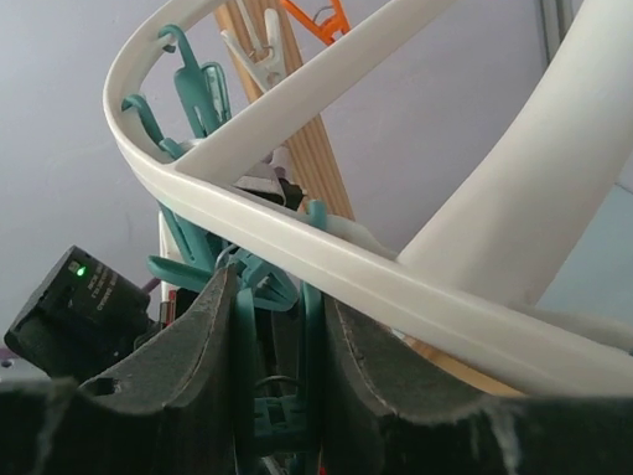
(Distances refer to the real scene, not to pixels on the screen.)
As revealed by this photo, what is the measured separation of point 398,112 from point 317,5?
0.590ft

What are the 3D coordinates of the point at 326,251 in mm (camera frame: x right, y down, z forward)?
(2, 3, 122)

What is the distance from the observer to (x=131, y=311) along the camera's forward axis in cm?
28.8

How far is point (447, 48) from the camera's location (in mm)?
689

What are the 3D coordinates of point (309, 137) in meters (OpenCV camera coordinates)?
(-0.006, -0.075, 0.400)

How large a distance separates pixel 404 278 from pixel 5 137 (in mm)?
628

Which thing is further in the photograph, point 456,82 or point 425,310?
point 456,82

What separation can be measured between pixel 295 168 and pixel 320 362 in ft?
0.95

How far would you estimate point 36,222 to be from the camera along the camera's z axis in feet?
2.16

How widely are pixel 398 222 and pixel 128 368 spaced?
0.75 meters

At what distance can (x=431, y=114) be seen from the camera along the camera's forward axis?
0.73 m

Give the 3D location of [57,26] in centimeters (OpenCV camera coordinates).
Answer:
(-28.1, -22.8, 55.3)

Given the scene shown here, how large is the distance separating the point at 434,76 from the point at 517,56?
12.0 cm

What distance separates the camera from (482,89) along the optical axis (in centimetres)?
73.3

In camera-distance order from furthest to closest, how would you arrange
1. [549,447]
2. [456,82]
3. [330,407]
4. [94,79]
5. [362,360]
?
[456,82], [94,79], [330,407], [362,360], [549,447]

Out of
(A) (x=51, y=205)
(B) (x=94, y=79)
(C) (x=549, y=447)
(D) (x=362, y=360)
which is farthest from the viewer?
(A) (x=51, y=205)

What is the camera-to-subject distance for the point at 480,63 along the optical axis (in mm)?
713

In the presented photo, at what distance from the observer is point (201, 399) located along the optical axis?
7.2 centimetres

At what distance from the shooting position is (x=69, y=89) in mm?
589

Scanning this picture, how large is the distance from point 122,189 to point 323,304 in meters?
0.60

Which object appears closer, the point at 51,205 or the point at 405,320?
the point at 405,320

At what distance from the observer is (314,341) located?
120 mm

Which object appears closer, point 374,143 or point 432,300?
point 432,300
